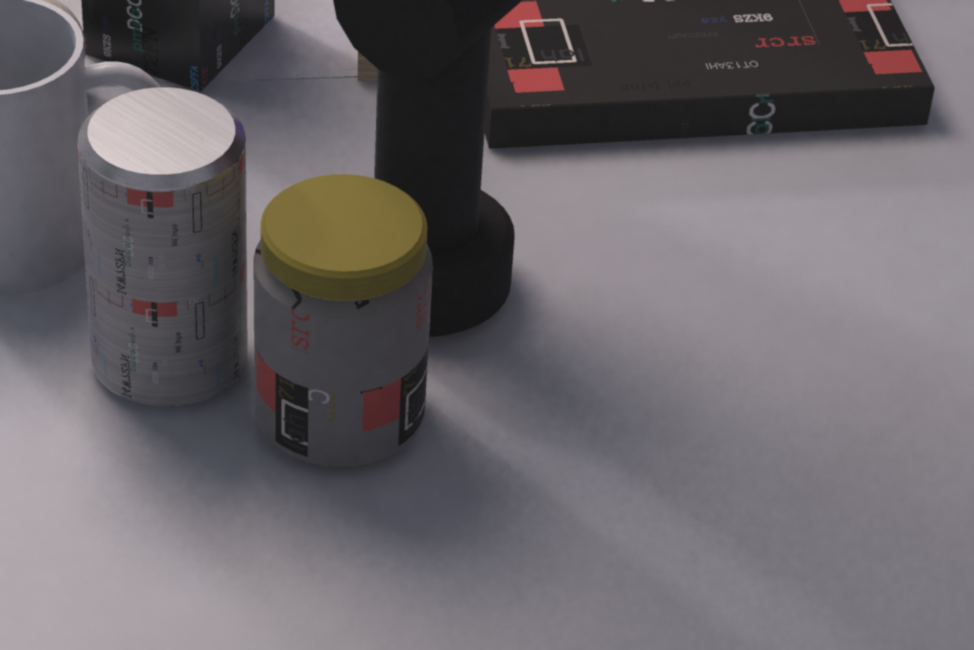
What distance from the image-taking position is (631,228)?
116.6 cm

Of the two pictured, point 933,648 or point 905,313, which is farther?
point 905,313

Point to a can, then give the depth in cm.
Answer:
(165, 245), 99.6 cm

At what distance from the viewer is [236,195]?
100.5 cm

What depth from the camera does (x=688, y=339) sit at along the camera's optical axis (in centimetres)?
110.9

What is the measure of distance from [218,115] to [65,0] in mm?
303

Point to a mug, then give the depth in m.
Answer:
(45,141), 1.063 m

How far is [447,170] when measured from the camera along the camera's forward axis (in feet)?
3.477

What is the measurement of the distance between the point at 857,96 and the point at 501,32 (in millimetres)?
176

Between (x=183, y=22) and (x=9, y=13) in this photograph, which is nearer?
(x=9, y=13)

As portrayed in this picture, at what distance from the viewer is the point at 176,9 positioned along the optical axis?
1203 millimetres

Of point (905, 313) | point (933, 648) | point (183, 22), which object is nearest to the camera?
point (933, 648)

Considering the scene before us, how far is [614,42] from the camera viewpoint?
4.062 feet

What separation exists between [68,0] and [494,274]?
12.63 inches

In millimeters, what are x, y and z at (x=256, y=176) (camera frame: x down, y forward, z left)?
(-69, 1181, 107)

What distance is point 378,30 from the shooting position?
101.1 cm

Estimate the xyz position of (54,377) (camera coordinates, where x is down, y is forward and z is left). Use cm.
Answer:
(2.2, 106.8, 18.2)

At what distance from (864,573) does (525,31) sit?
36.2cm

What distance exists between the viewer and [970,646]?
0.980 m
